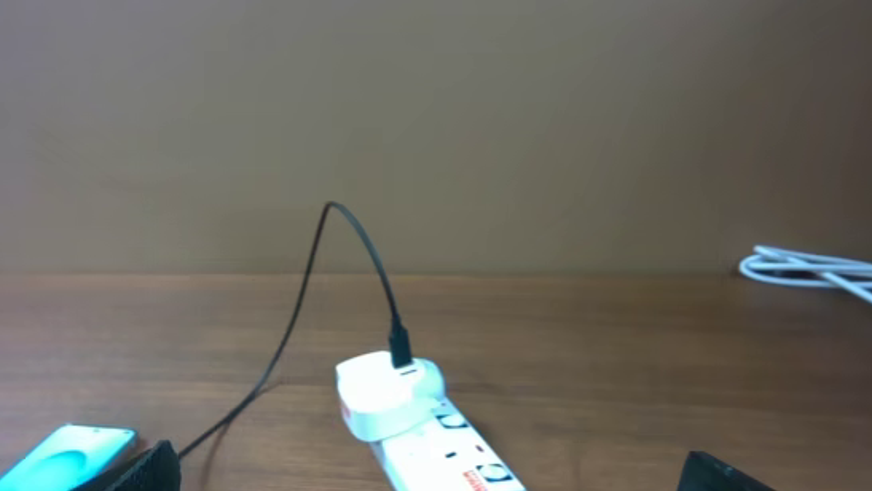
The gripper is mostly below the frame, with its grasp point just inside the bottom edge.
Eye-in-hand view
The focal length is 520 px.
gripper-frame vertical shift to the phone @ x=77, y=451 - Down by 189 mm.
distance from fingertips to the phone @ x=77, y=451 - 379 mm.
